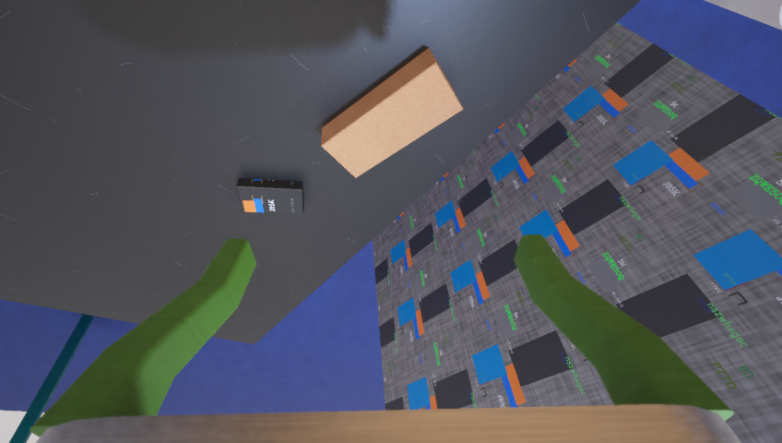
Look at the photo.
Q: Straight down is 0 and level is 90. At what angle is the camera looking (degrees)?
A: 48
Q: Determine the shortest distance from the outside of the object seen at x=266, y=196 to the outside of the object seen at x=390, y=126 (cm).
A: 6.6
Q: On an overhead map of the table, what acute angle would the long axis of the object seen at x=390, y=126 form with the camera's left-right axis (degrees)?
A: 35
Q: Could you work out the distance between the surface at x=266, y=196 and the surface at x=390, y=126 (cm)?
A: 16.8
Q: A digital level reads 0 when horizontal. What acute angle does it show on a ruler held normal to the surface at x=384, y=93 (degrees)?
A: 1
